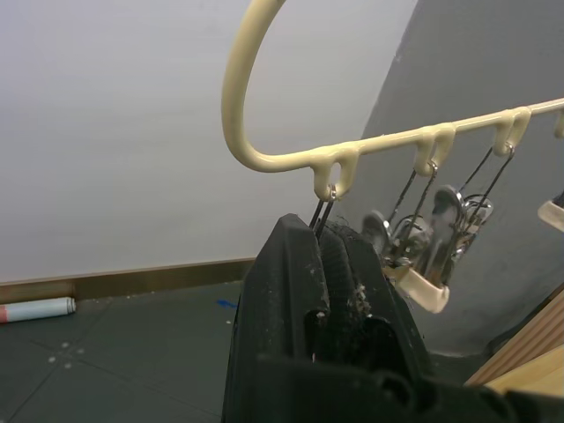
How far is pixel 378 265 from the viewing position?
76 millimetres

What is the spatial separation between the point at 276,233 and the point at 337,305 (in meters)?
0.023

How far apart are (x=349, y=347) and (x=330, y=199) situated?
4.8 cm

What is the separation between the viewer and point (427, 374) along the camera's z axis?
59mm

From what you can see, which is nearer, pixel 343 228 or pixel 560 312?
pixel 343 228

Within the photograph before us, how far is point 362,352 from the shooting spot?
65 millimetres

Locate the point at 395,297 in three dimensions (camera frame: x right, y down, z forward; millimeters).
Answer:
(23, 17, 71)

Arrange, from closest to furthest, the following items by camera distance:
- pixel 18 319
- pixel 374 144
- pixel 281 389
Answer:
pixel 281 389
pixel 374 144
pixel 18 319

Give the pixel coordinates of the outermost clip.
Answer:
(322, 212)

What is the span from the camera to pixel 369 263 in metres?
0.077

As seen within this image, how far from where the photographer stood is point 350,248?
8.0 centimetres

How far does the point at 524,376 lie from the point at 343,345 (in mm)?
384

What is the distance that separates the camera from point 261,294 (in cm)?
6.7

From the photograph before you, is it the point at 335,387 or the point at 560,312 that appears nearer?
the point at 335,387

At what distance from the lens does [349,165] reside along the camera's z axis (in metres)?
0.101

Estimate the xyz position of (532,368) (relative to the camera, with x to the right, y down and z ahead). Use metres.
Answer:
(0.255, 0.158, 0.347)

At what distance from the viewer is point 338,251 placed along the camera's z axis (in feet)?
0.263
